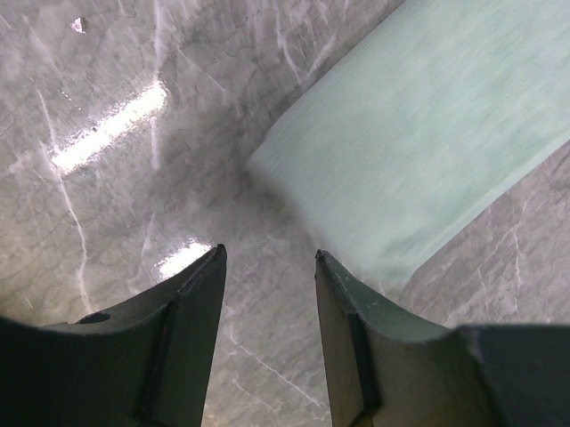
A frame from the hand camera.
**how much farther is the spot at pixel 461,162 compared to the spot at pixel 298,47
Answer in cm.**
Roughly 4.0 cm.

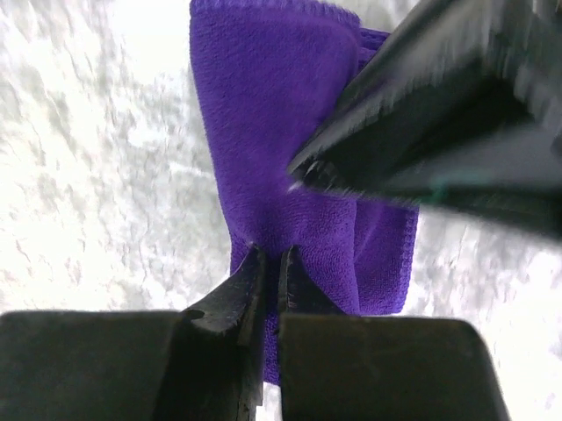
**how much farther is the spot at pixel 100,231 compared to the spot at pixel 400,162
Answer in cm.**
Roughly 7.7 cm.

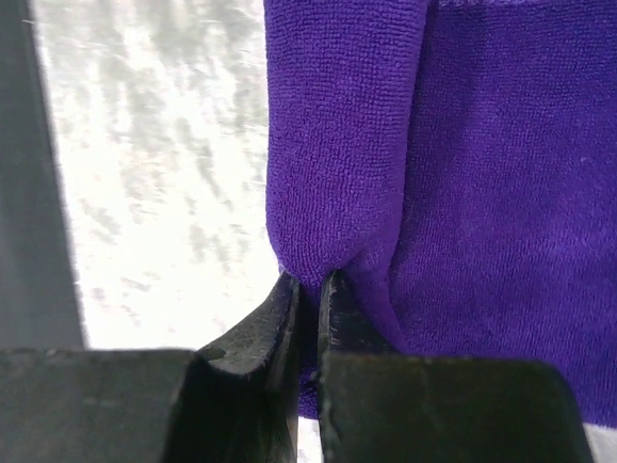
**how much farther is the spot at pixel 596,452 compared to the spot at pixel 333,12
Answer in cm.**
Roughly 3.8 cm.

